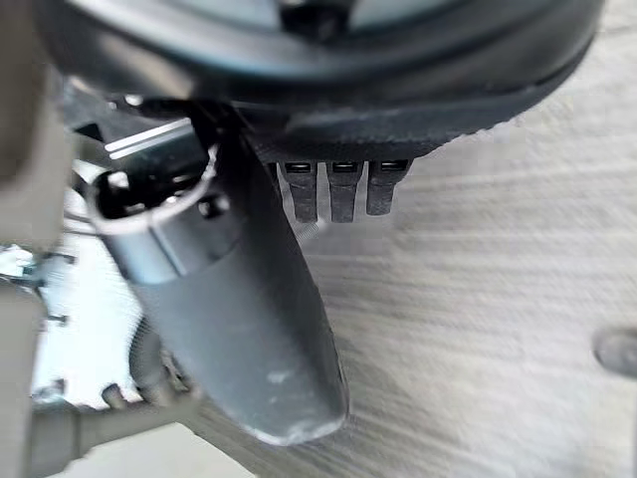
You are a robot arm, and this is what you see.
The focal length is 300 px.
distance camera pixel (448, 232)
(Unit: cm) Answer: 64.4 centimetres
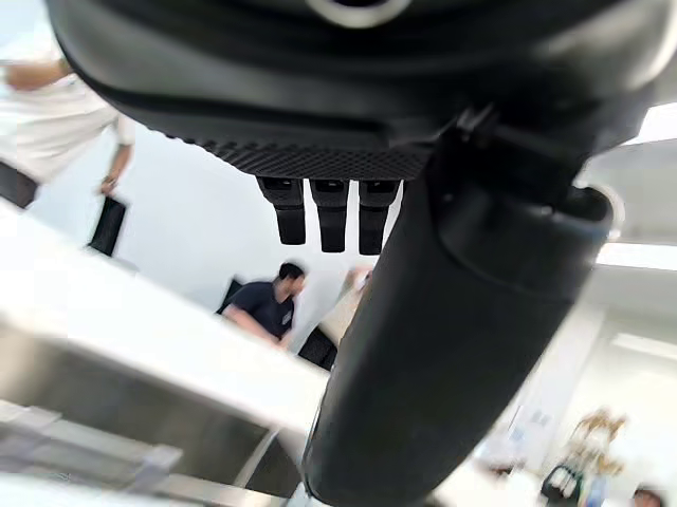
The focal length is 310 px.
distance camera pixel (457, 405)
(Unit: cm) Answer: 6.0 centimetres
